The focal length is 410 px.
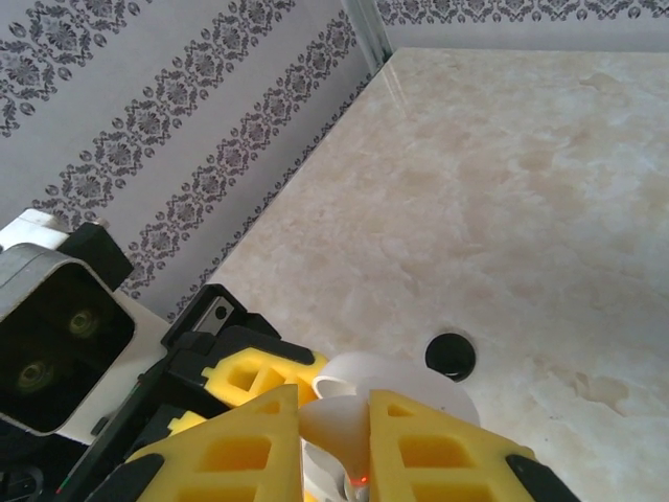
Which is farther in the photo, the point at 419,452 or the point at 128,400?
the point at 128,400

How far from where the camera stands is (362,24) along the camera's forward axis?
2.509 ft

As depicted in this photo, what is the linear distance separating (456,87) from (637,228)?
13.81 inches

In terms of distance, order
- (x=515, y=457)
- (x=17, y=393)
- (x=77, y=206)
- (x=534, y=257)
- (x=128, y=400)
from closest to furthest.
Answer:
(x=515, y=457)
(x=17, y=393)
(x=128, y=400)
(x=534, y=257)
(x=77, y=206)

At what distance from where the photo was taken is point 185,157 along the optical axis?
63.0 centimetres

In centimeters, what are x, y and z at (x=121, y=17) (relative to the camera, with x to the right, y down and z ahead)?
(-26.8, -29.9, 51.1)

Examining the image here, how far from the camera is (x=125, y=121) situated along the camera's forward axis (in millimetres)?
555

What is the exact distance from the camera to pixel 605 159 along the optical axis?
46.2 cm

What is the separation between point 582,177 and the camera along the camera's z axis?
46.2cm

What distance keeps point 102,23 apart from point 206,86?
0.15m

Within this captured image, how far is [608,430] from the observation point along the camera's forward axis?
0.33 m

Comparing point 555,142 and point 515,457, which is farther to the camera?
point 555,142

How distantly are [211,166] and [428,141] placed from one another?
0.34 meters

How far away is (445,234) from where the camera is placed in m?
0.50

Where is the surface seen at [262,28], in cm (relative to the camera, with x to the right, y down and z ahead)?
(-11.4, -35.9, 64.7)

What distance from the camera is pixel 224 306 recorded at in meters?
0.18

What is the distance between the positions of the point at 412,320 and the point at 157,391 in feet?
1.14

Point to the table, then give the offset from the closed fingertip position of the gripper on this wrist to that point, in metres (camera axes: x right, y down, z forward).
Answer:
[523, 157], offset (0.236, -0.158, 0.419)
